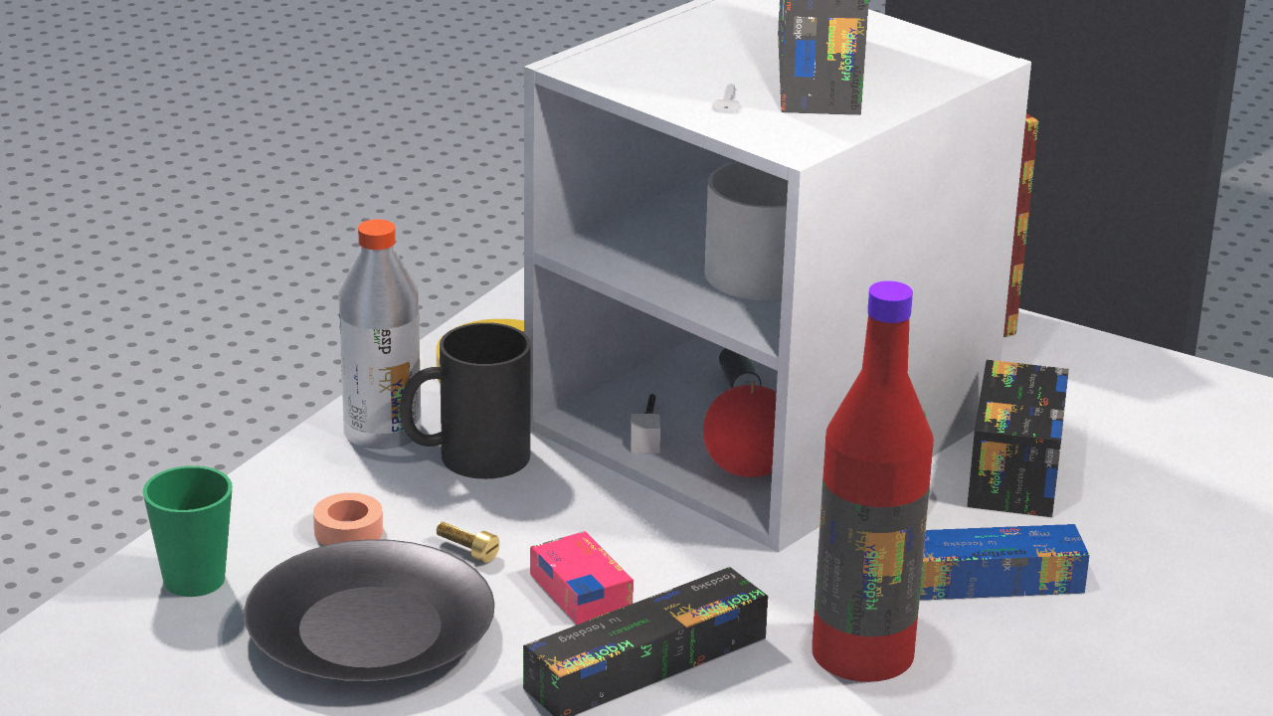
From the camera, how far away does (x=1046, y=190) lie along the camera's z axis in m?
3.733

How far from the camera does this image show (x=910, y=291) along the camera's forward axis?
1.780 meters

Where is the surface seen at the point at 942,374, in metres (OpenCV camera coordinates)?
(0.252, 0.014, 2.140)

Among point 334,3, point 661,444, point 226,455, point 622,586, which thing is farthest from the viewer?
point 334,3

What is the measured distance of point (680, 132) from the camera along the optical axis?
1.953 metres

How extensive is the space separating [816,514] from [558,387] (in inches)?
10.59

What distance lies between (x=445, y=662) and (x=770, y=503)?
1.126 ft

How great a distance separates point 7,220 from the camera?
169.38 inches

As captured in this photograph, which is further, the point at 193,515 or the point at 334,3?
the point at 334,3

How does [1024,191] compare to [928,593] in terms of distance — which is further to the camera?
[1024,191]

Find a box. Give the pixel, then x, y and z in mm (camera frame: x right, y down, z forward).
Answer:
(1017, 439), at (303, 64, 2067)

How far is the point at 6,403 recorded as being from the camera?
3.775m

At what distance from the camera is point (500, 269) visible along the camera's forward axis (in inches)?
164.66

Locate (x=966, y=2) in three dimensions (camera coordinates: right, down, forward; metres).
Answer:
(0.466, -0.503, 3.675)

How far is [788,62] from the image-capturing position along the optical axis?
1.956m

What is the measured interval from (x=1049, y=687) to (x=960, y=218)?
399 millimetres

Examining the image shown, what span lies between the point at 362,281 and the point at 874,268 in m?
0.417

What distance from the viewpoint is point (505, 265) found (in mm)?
4198
